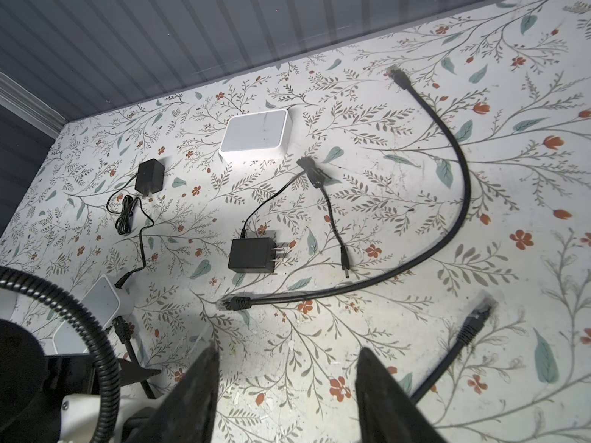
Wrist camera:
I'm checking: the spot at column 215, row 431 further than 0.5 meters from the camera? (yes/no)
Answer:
No.
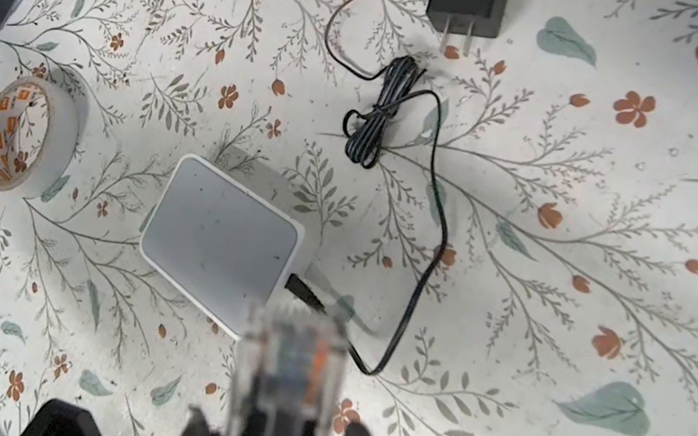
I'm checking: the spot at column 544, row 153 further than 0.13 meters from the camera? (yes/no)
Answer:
Yes.
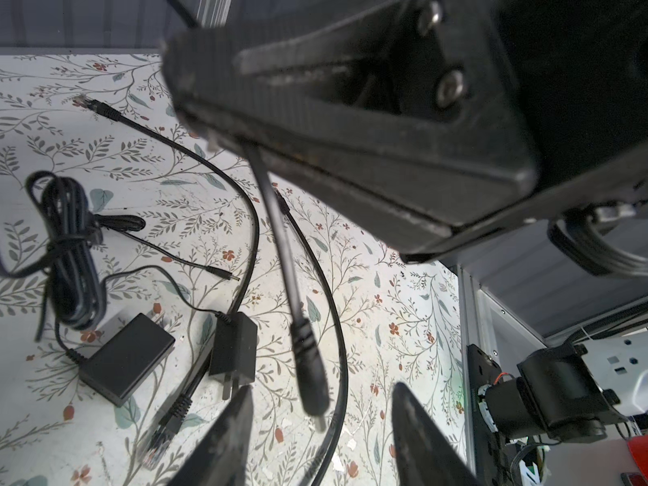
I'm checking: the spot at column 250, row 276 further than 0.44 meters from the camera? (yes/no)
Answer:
No.
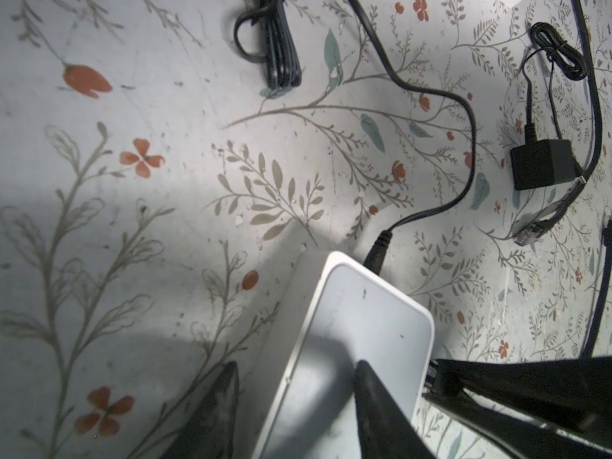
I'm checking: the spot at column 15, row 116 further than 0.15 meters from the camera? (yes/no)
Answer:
No.
